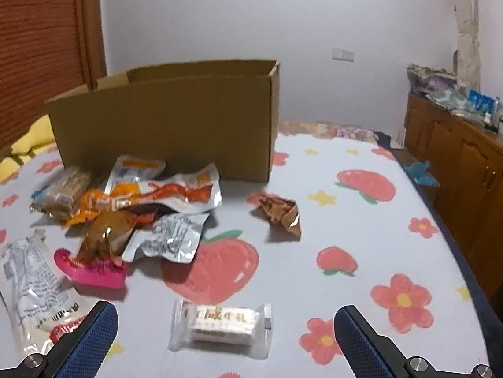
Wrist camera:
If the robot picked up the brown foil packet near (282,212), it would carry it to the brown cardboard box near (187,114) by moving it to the left in the frame.
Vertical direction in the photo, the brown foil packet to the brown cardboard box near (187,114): up.
